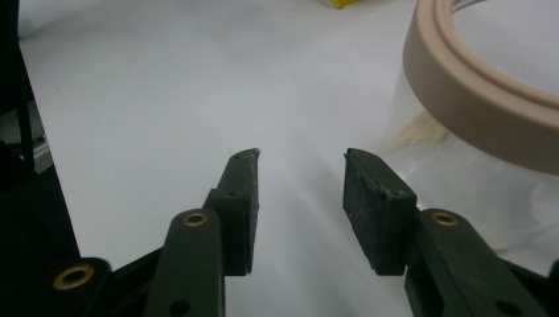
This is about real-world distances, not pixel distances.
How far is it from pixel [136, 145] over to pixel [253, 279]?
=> 0.122 m.
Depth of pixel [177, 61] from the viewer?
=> 0.234 m.
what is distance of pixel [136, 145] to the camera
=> 0.196 m.
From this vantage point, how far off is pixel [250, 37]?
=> 0.234 m.
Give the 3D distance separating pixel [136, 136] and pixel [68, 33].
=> 0.173 m.
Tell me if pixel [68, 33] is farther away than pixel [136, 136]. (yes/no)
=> Yes.
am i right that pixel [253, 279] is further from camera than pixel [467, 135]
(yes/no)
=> Yes.
